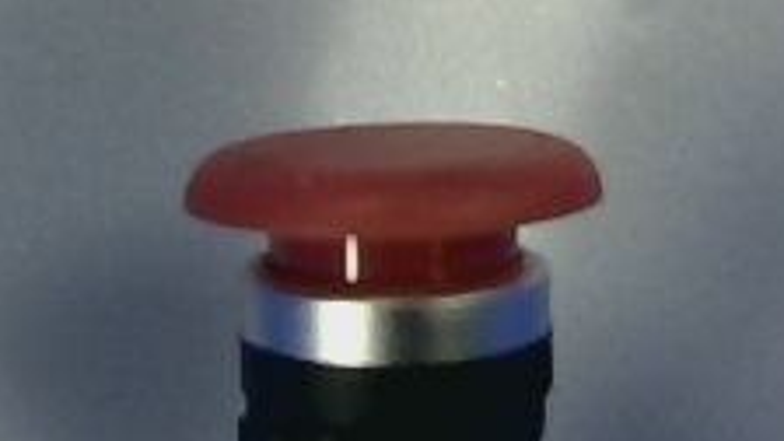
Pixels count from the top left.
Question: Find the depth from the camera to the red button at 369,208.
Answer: 152 mm

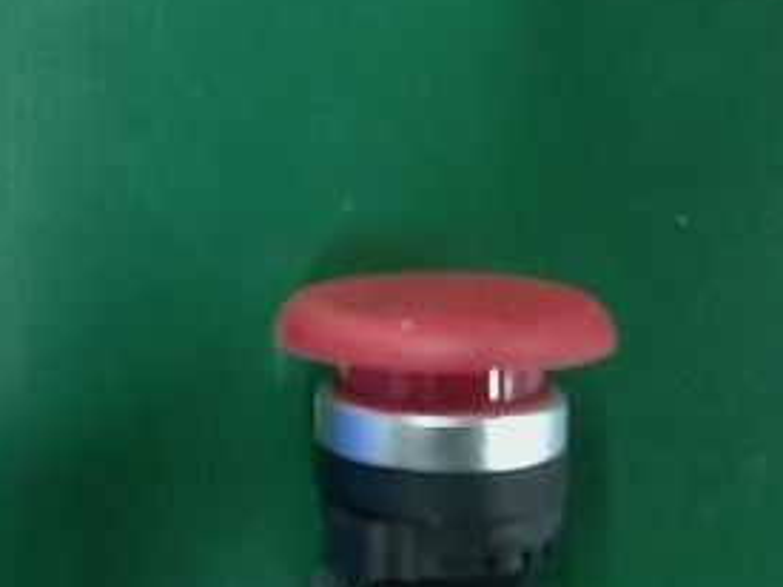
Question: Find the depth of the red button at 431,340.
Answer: 152 mm

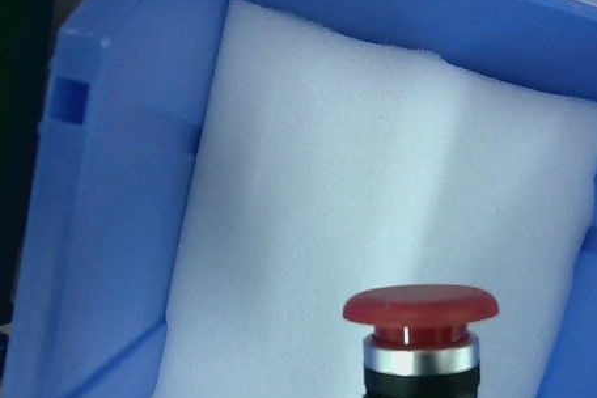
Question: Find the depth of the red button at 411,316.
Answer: 155 mm

